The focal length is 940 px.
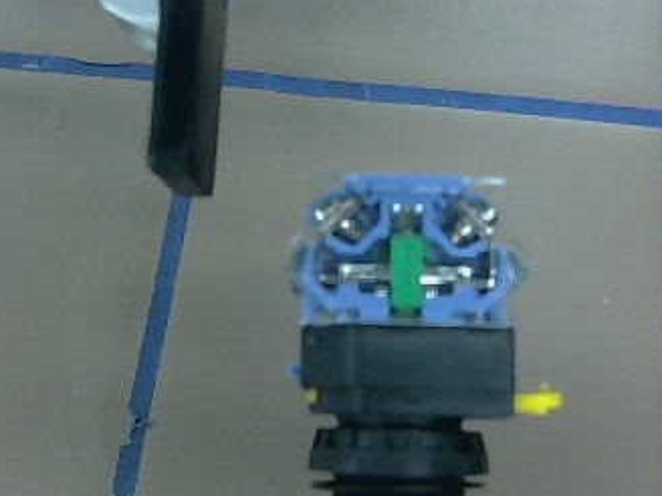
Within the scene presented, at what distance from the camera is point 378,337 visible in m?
0.134

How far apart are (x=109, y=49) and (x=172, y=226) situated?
0.359 ft

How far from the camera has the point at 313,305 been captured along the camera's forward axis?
14.2 centimetres

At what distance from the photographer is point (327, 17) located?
19.58 inches

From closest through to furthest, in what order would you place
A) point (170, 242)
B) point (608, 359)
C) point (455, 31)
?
point (608, 359) < point (170, 242) < point (455, 31)

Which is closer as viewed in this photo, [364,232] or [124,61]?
[364,232]

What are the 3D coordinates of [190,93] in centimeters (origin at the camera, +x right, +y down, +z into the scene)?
(-2.2, -2.4, 14.3)

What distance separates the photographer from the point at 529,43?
48.7 cm

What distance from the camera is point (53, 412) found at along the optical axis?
1.401 feet

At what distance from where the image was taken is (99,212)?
1.514 ft

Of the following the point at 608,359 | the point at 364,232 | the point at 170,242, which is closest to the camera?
the point at 364,232

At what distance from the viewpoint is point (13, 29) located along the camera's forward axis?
0.501m

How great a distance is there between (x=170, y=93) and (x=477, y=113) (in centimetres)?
34.8

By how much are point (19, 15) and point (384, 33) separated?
198 mm

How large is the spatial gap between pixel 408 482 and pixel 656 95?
15.23 inches

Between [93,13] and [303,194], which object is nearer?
[303,194]

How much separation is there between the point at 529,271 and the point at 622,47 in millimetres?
136

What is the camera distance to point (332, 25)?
0.496m

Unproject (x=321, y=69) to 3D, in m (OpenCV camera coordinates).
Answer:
(-0.005, -0.093, 0.486)

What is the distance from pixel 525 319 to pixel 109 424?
0.196 m

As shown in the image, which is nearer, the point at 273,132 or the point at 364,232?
the point at 364,232

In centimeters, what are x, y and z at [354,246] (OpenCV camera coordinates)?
(0.3, 0.0, 13.9)

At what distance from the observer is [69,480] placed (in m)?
0.416
